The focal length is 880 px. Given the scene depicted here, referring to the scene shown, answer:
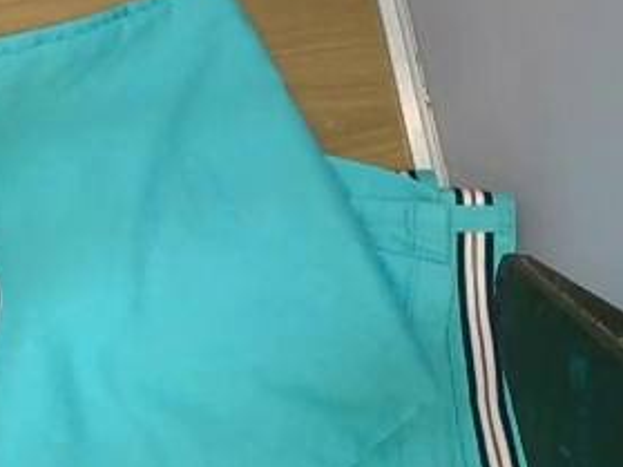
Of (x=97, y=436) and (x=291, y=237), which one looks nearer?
(x=97, y=436)

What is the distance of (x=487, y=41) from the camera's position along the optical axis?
0.436 meters

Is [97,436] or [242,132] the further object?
[242,132]

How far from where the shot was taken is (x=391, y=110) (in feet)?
1.498

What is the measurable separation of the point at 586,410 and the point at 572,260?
32.0cm

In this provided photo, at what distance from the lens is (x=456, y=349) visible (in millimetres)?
417

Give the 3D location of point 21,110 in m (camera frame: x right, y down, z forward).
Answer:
(-0.124, -0.052, 0.365)

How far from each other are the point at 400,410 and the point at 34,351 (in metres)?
0.159

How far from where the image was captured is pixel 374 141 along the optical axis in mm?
451

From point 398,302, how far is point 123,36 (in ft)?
0.569

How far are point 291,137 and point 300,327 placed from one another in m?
0.088

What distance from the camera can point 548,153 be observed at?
41.5 cm

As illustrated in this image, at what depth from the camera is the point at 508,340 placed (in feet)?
0.466

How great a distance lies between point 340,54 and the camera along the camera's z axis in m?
0.449

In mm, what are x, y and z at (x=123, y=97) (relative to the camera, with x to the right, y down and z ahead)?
(-85, -62, 390)

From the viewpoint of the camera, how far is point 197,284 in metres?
0.389

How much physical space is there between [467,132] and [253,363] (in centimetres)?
17.3

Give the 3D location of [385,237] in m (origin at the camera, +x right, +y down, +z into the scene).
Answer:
(0.034, 0.001, 0.414)

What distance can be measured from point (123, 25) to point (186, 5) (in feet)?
0.110

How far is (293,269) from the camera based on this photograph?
0.398 meters
